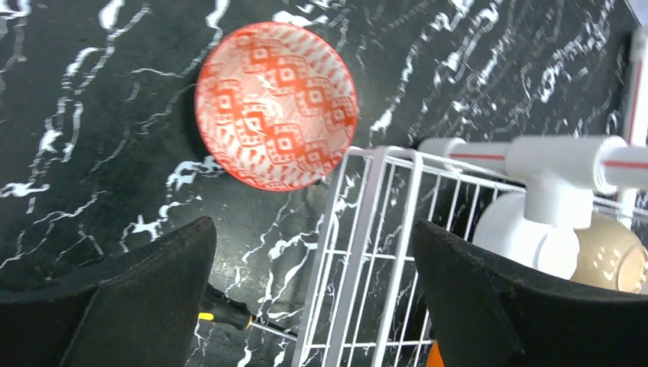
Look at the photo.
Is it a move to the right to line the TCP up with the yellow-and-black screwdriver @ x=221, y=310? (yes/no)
no
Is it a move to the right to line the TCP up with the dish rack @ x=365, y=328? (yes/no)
yes
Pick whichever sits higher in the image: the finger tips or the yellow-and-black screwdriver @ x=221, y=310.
the finger tips
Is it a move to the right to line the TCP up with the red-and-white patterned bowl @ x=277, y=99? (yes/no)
no
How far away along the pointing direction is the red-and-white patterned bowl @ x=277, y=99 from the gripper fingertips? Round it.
15 centimeters
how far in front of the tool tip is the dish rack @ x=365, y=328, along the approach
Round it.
3 centimeters
